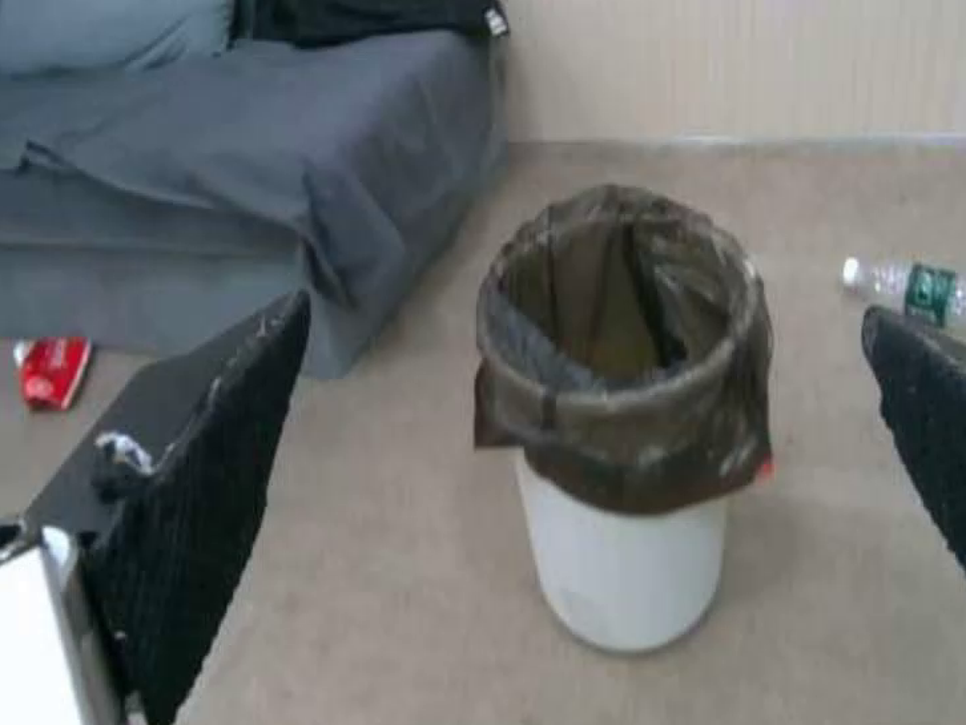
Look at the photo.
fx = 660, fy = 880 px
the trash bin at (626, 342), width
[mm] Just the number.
244
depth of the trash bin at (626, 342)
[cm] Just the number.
71.8
